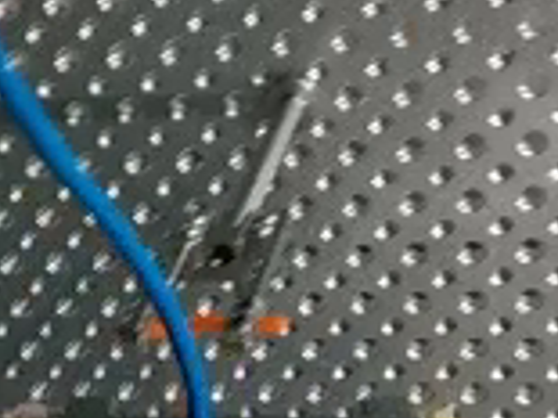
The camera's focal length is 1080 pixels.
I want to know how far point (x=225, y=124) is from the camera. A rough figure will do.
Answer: 39 cm.
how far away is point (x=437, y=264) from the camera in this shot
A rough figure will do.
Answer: 40 cm.
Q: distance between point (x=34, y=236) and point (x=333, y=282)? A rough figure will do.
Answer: 12 cm.
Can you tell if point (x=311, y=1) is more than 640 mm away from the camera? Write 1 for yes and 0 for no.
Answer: 0
